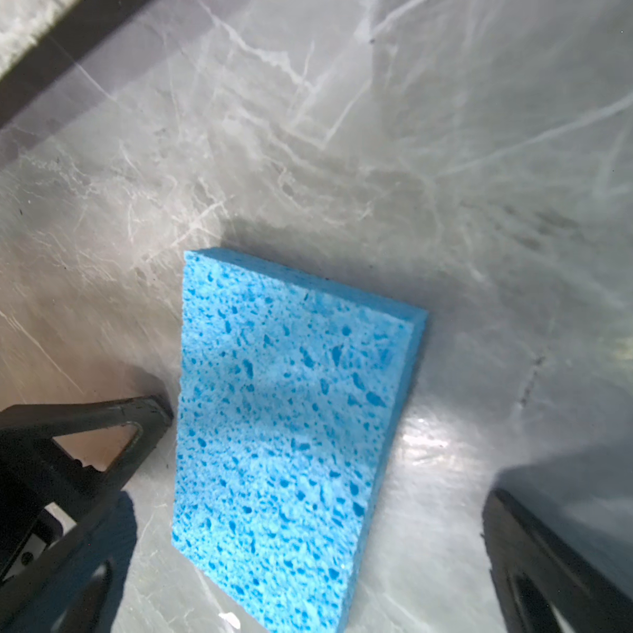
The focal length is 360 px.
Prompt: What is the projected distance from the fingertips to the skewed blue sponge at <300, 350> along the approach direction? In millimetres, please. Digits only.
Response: 23

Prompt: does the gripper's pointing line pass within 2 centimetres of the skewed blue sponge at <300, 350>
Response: no

